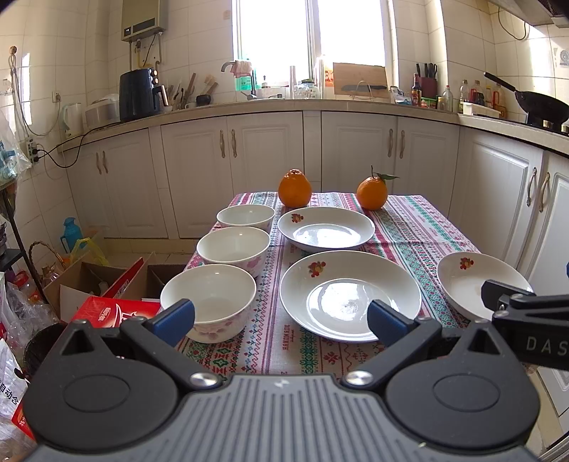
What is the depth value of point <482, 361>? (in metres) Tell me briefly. Approximately 0.053m.
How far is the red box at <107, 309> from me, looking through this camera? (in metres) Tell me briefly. Roughly 0.521m from the viewpoint.
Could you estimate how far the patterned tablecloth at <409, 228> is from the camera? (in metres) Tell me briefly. Estimated at 0.544m.
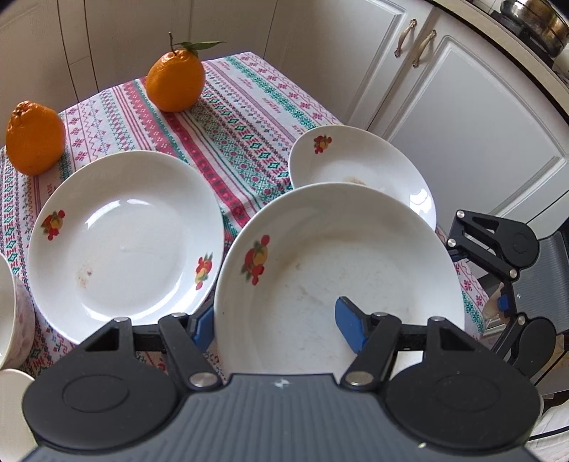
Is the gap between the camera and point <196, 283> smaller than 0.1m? Nope.
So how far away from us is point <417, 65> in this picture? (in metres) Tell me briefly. About 0.574m from the camera.
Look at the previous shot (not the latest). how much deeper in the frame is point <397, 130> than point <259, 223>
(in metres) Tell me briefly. Roughly 0.698m farther from the camera.
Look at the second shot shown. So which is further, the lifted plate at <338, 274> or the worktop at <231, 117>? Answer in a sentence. The worktop is the farther one.
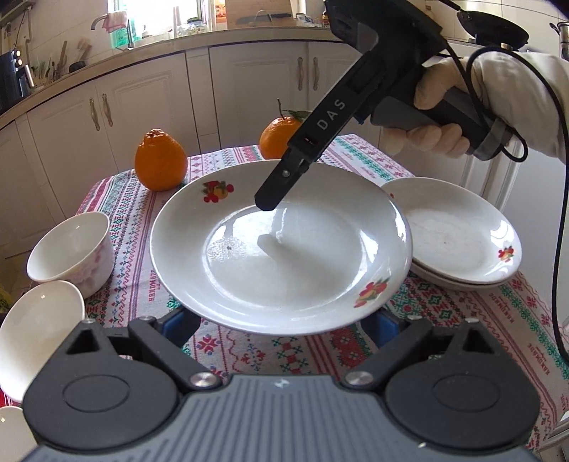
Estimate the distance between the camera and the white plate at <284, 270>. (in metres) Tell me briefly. About 0.176m from the camera.
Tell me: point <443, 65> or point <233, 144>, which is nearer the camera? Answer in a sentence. Point <443, 65> is the nearer one.
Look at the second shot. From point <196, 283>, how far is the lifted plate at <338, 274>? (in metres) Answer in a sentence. My estimate is 0.105m.
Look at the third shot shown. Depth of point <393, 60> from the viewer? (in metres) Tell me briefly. 0.131m from the camera.
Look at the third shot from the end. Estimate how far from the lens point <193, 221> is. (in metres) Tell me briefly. Around 1.479m.
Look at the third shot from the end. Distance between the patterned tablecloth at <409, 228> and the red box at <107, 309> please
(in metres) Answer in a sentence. My estimate is 0.730m.
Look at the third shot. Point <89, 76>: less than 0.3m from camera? Nope.
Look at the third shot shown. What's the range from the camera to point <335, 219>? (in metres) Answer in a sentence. It's about 0.213m away.
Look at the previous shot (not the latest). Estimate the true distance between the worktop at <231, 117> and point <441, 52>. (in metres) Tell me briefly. ~0.640m
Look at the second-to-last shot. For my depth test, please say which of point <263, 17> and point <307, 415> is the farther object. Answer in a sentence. Point <263, 17> is farther.
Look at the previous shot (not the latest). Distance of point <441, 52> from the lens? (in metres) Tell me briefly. 0.493m, roughly.
